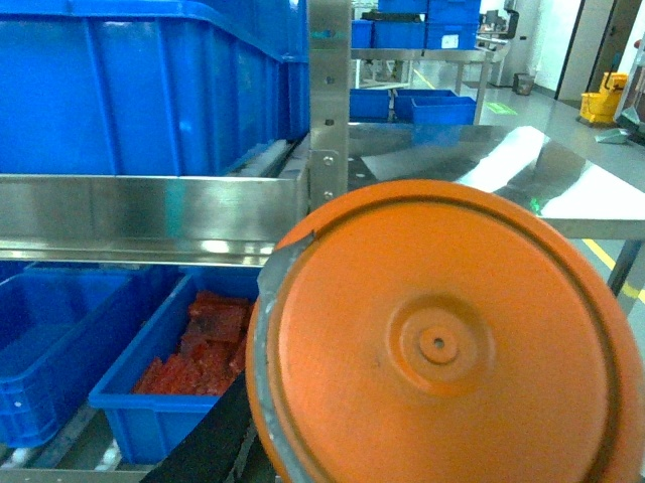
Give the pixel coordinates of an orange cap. column 443, row 343
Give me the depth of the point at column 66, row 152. It's about 16.1 in away.
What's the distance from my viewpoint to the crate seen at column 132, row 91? 15.1 in.
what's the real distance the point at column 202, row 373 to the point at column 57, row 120 About 23.3 in.
